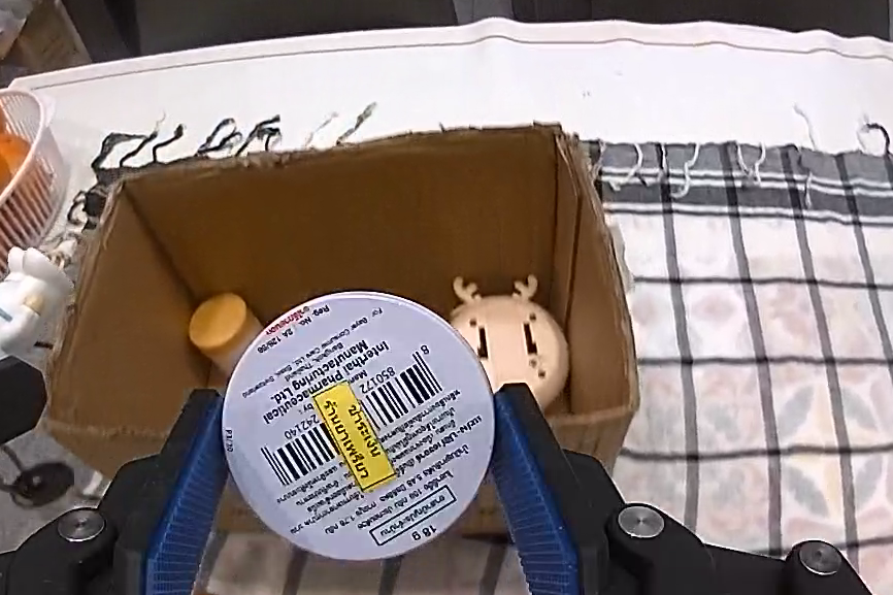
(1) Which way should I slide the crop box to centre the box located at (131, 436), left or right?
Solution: left
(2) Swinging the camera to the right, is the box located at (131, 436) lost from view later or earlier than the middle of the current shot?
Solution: earlier
